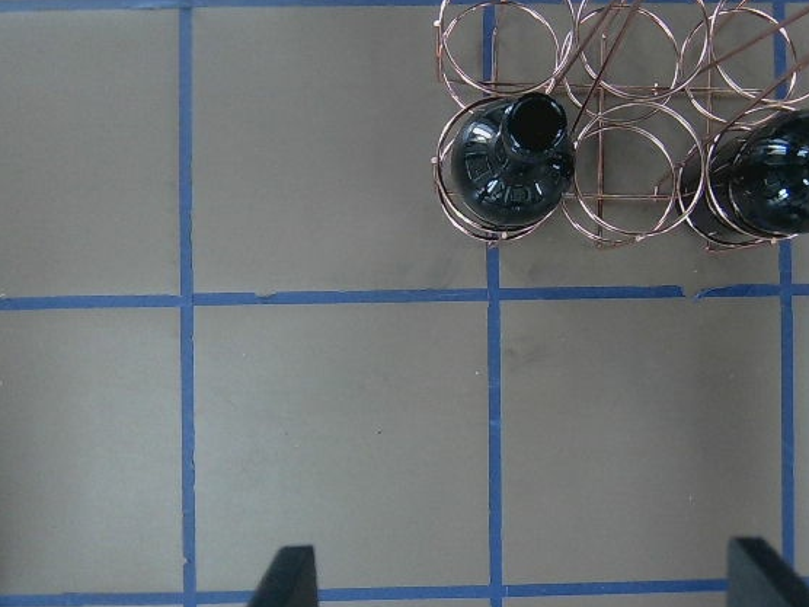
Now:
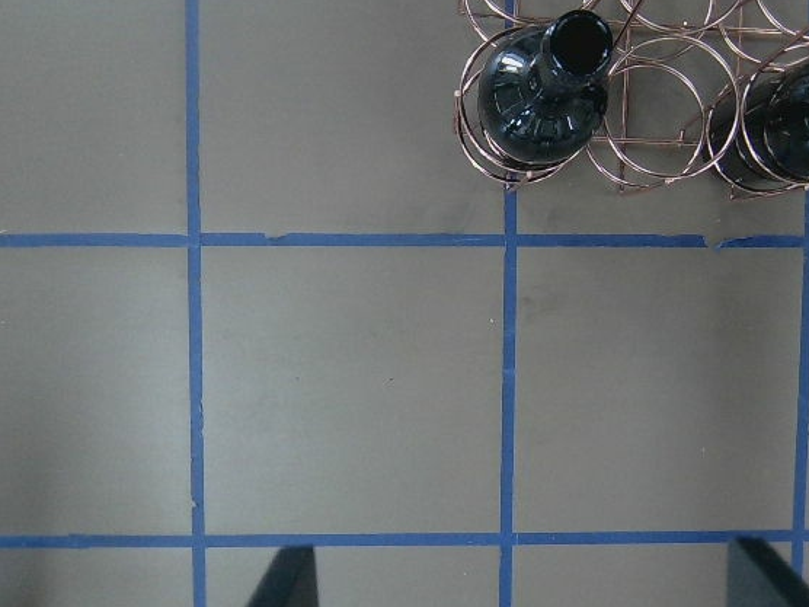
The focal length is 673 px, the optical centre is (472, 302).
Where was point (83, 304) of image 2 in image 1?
[79, 365]
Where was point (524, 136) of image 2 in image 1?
[495, 201]
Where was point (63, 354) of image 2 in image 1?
[58, 414]
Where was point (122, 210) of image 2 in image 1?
[118, 273]
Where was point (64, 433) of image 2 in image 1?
[59, 491]
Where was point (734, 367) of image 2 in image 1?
[716, 414]
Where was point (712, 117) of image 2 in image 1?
[682, 174]
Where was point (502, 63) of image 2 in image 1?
[473, 133]
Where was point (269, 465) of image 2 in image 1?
[260, 520]
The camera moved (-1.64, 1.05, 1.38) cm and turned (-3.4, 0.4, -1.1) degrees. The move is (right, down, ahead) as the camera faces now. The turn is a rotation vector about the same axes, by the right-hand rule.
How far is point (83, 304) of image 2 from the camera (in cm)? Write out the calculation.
Match in image 1: (79, 365)
Lens distortion: small
Without the rotation = (79, 365) rotated by (3.4, -0.4, 1.1) degrees = (73, 317)
Parallax in y = 317 − 304 = 13 px
Pixels from centre = 317 − 302 = 15 px
Depth = (focal length × move down − pixels from centre × move ahead) ÷ parallax = (673 × 1.05 − 15 × 1.38) ÷ 13 = (706.65 − 20.7) ÷ 13 = 685.95 ÷ 13 = 52.8 cm
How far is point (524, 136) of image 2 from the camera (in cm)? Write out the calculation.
Match in image 1: (495, 201)
Lens distortion: small
Without the rotation = (495, 201) rotated by (3.4, -0.4, 1.1) degrees = (493, 160)
Parallax in x = 493 − 524 = -31 px
Pixels from centre = 493 − 472 = 21 px
Depth = (focal length × move right − pixels from centre × move ahead) ÷ parallax = (673 × (-1.64) − 21 × 1.38) ÷ (-31) = (-1103.72 − 28.98) ÷ (-31) = -1132.7 ÷ (-31) = 36.5 cm
